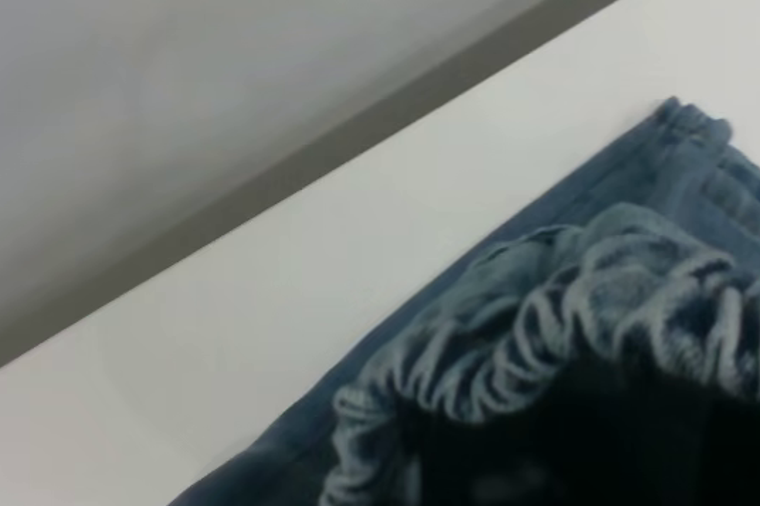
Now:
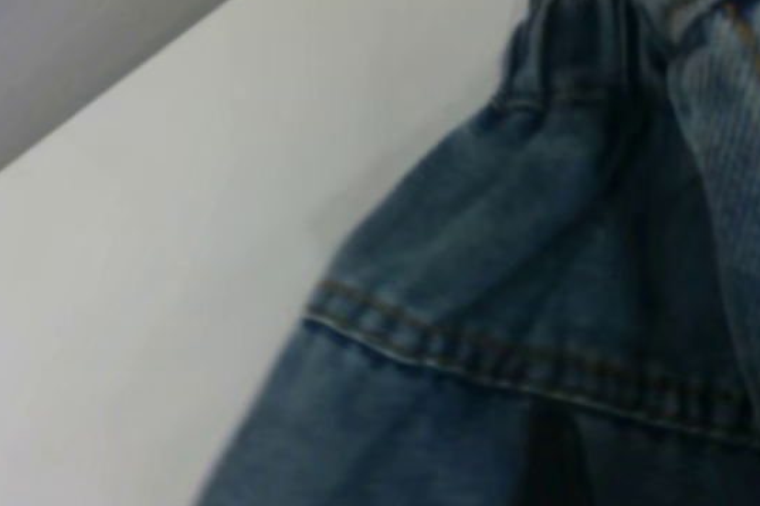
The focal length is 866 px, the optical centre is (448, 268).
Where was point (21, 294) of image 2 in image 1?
[277, 350]
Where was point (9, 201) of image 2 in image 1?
[260, 295]
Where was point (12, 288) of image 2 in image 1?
[270, 346]
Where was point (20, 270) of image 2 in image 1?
[274, 336]
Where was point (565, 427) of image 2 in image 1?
on the gripper
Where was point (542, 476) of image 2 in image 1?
on the gripper
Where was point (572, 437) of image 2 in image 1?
on the gripper
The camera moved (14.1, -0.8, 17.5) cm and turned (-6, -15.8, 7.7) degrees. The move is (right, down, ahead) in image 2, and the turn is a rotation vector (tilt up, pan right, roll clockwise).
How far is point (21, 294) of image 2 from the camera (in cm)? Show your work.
Match in image 1: (277, 350)
Lens distortion: small
With the camera's turn undone = (277, 350) rotated by (6, 15.8, -7.7) degrees = (524, 264)
Parallax in x = 524 − 21 = 503 px
Pixels from centre = 524 − 448 = 76 px
Depth = (focal length × move right − pixels from centre × move ahead) / parallax = (866 × 14.1 − 76 × 17.5) / 503 = (12210.6 − 1330) / 503 = 10880.6 / 503 = 21.6 cm
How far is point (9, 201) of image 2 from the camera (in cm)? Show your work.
Match in image 1: (260, 295)
Lens distortion: small
With the camera's turn undone = (260, 295) rotated by (6, 15.8, -7.7) degrees = (500, 213)
Parallax in x = 500 − 9 = 491 px
Pixels from centre = 500 − 448 = 52 px
Depth = (focal length × move right − pixels from centre × move ahead) / parallax = (866 × 14.1 − 52 × 17.5) / 491 = (12210.6 − 910) / 491 = 11300.6 / 491 = 23.0 cm
